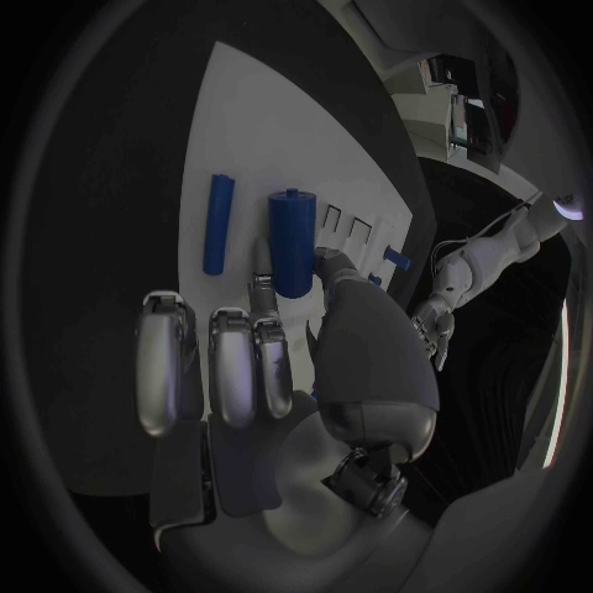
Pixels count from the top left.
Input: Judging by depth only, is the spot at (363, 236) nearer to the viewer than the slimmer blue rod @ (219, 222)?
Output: no
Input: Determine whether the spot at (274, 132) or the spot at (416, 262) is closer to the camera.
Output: the spot at (274, 132)
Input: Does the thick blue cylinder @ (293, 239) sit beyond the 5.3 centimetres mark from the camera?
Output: yes
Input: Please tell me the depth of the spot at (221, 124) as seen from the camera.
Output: 8.1 centimetres
